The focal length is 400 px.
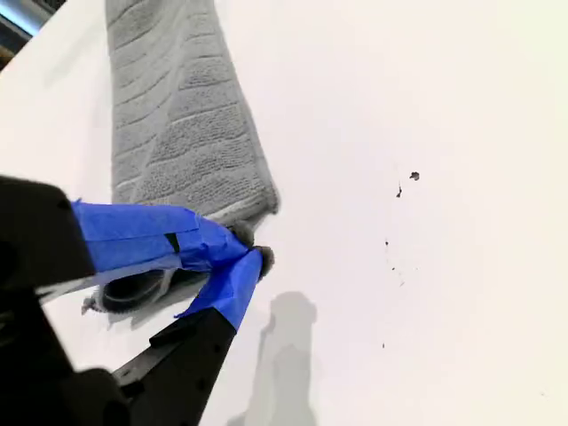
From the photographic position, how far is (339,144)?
190 millimetres

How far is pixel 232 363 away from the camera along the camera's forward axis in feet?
0.570

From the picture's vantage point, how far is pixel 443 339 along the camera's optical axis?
5.19 inches

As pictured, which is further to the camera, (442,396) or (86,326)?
(86,326)

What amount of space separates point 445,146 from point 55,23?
48.8 centimetres

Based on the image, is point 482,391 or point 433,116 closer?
point 482,391

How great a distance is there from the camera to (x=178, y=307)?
20.4 cm

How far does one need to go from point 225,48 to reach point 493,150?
19.1cm

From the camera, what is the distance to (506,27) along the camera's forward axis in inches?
6.50

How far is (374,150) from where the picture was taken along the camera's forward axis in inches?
6.98

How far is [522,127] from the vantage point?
0.476ft

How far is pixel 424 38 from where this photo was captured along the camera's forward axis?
187 mm

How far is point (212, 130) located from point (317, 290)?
124 millimetres

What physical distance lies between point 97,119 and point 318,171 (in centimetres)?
22.8

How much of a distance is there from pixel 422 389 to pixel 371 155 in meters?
0.095

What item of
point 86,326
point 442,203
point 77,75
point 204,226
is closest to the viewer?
point 204,226

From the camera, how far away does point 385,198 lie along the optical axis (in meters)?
0.164

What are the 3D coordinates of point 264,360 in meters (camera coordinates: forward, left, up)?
(0.166, 0.009, -0.061)

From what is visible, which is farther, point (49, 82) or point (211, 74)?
point (49, 82)

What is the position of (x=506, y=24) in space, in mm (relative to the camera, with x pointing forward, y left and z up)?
(165, -90, 77)

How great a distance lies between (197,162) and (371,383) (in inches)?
5.93

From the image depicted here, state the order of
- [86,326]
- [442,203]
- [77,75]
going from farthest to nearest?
[77,75], [86,326], [442,203]

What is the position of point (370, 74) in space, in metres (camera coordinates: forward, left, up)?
(0.196, -0.041, 0.068)
